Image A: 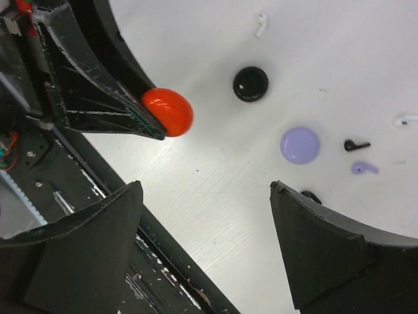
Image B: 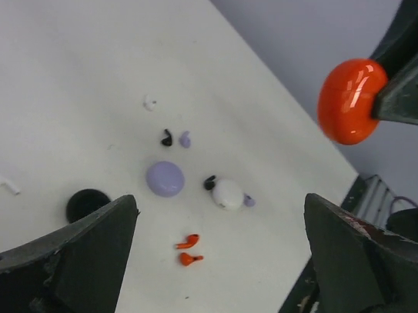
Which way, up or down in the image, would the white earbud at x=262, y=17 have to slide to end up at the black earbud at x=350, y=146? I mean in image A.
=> Down
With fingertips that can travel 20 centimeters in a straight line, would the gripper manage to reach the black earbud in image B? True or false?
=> False
